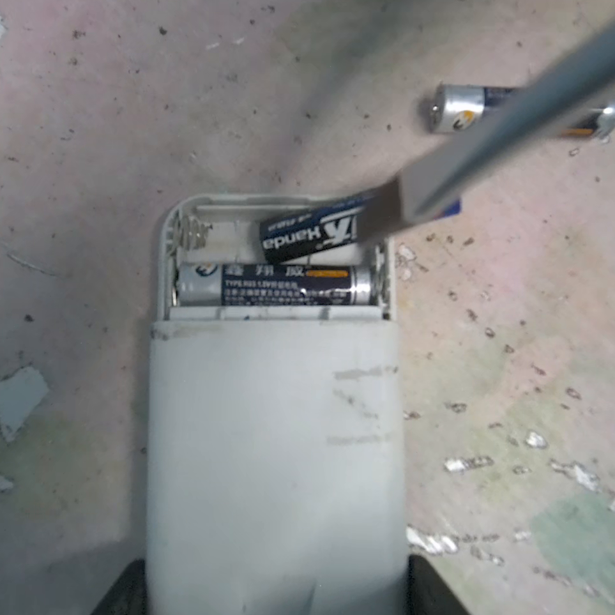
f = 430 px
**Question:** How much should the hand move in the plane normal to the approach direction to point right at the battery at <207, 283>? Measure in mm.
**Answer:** In the gripper's own frame, pointing the fingers straight at the battery at <207, 283> calls for a shift of 14 mm left and 53 mm up.

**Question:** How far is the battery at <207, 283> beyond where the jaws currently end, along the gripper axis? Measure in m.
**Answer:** Close to 0.028 m.

